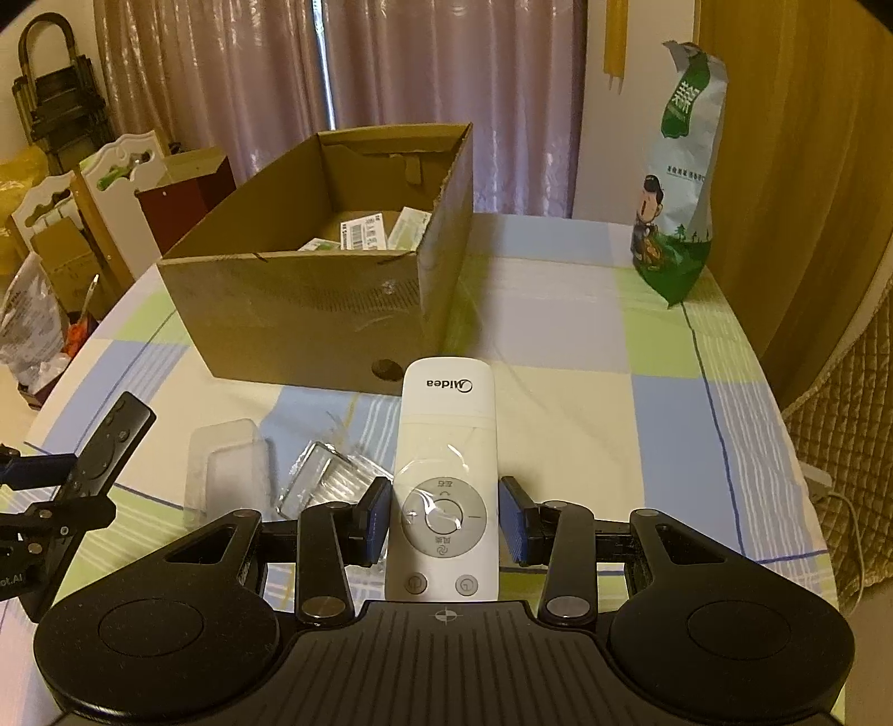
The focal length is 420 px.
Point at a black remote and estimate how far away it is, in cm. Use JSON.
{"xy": [125, 424], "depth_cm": 17.6}
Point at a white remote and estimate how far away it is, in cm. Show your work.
Pixel: (445, 517)
Edge pixels: (393, 478), (496, 480)
Size in pixels = sqrt((496 - 393)^2 + (480 - 478)^2) = 103 px
Actual size ≈ 3.5 cm
Distance from the camera = focal length * actual size / size in pixels = 420 * 3.5 / 103 = 14.3 cm
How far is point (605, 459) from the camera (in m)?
0.274
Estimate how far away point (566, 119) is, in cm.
104.2
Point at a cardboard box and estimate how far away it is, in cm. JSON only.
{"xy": [265, 311], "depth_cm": 27.1}
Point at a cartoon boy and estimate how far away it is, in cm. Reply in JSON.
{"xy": [646, 251], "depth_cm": 38.6}
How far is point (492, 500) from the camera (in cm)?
13.5
